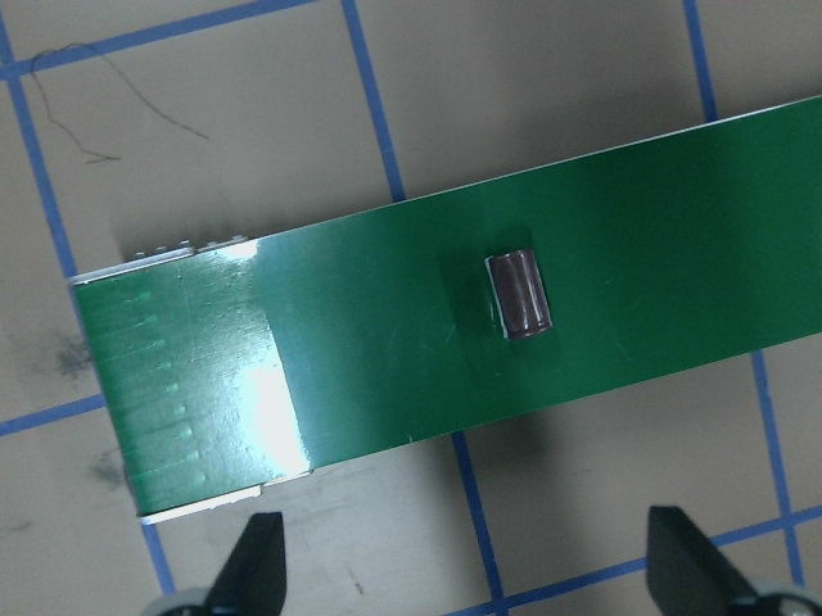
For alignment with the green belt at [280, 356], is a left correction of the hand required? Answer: Yes.
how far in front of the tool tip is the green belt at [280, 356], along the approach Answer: 0.217 m.
